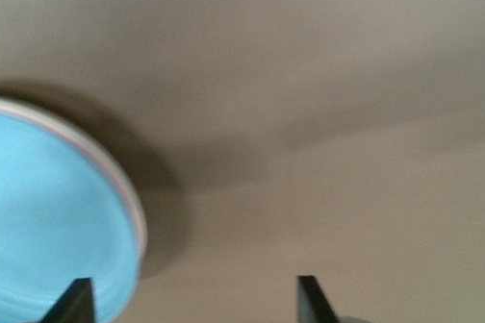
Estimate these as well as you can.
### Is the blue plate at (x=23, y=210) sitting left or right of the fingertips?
left

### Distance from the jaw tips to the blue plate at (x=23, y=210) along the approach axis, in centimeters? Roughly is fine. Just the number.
12

